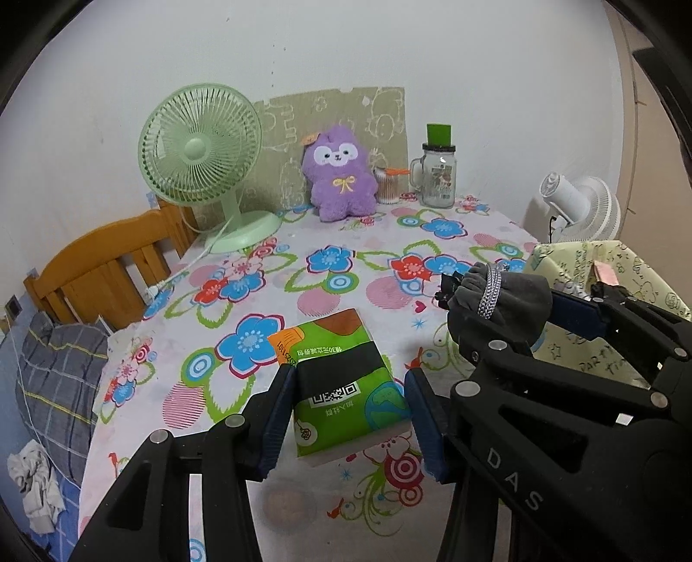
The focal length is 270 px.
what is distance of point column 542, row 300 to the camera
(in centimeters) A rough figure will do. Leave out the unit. 11
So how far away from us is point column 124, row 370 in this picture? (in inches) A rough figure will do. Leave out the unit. 10
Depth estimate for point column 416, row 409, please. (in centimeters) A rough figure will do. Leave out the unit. 9
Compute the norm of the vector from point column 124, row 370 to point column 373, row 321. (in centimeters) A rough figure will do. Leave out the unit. 33
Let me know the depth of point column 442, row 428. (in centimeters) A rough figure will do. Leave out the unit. 7
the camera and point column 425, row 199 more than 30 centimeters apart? yes
